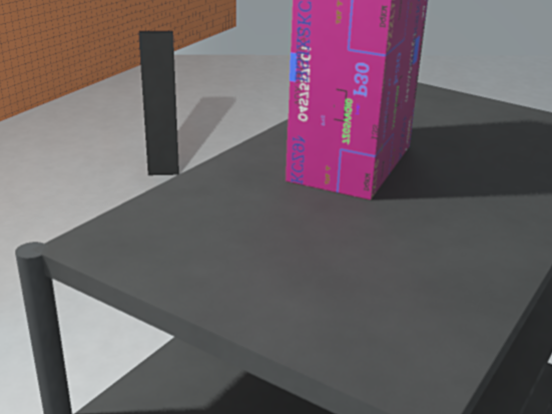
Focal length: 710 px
Estimate depth: point (x=496, y=258). Answer in centimeters. Return JSON.
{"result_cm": 41.0}
Judging from the image, how far is point (x=297, y=341) from point (x=271, y=137), in centimeters? Return JSON.
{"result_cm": 25.4}
In three-dimensional space, how far apart are point (x=496, y=258) and point (x=261, y=388), in centimeters? Return JSON.
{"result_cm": 19.3}
Verify: point (x=271, y=137) has smaller depth from the camera than point (x=297, y=341). Return JSON.
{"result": false}
depth of point (x=261, y=388)
Answer in centimeters. Return JSON.
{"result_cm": 50.1}
How far does point (x=5, y=383) sit from point (x=300, y=389), in centimeters? Return JSON.
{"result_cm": 191.7}
I want to know how far point (x=405, y=281) is from the camera. Answer in centimeters. Return JSON.
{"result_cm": 38.6}
